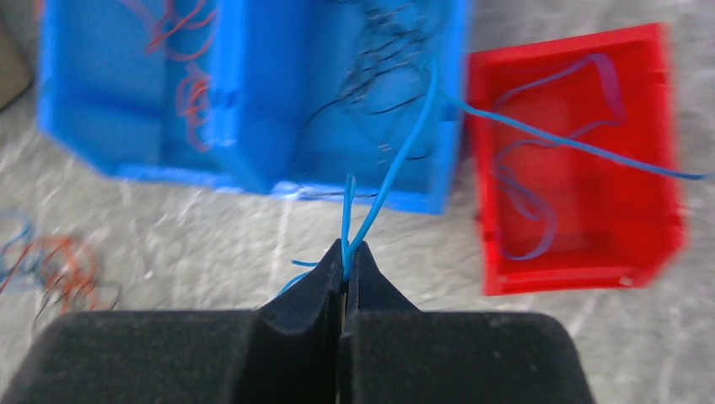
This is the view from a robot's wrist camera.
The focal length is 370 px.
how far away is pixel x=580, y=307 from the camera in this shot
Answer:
31.0 cm
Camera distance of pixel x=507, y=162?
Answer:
31.1 cm
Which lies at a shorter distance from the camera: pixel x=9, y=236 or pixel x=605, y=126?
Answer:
pixel x=605, y=126
